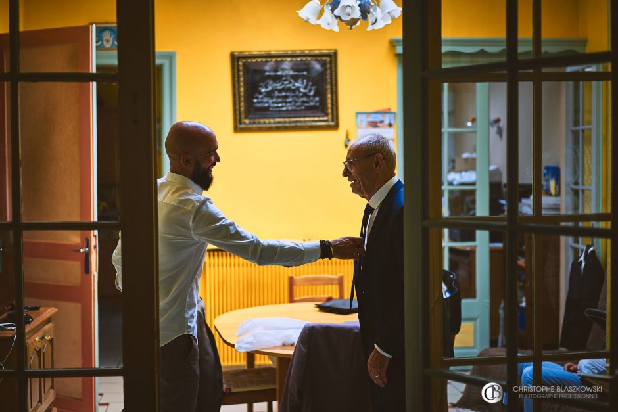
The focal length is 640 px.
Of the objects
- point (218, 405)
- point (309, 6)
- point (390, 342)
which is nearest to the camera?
point (390, 342)

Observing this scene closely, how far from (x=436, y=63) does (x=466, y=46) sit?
9 cm

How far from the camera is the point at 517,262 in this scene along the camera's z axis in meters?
1.68

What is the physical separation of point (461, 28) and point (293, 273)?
3.49 meters

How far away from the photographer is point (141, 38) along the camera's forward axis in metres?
1.75

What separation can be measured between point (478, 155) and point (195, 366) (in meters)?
3.05

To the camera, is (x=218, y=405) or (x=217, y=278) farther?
(x=217, y=278)

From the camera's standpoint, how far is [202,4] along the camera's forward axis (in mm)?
5094

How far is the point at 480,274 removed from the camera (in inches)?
86.1

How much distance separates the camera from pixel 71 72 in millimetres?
1771

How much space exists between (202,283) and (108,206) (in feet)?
10.8

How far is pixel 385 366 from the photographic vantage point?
7.19 feet

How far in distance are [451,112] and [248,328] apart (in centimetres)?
149

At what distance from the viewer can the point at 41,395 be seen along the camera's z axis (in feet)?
5.95

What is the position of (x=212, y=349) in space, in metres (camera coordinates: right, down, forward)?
(-0.42, 0.62, 2.80)

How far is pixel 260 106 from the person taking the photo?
17.0 feet

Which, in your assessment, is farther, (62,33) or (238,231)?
(238,231)

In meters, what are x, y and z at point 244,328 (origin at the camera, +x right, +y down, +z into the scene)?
(-0.32, 0.62, 3.22)

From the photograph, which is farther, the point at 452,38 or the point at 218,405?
the point at 218,405

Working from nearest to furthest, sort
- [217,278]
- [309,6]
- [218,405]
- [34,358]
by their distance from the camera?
1. [34,358]
2. [218,405]
3. [309,6]
4. [217,278]

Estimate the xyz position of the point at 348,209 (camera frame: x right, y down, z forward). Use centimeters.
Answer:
(32, 3, 530)

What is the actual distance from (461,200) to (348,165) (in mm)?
533

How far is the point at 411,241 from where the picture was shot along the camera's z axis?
1.83 meters
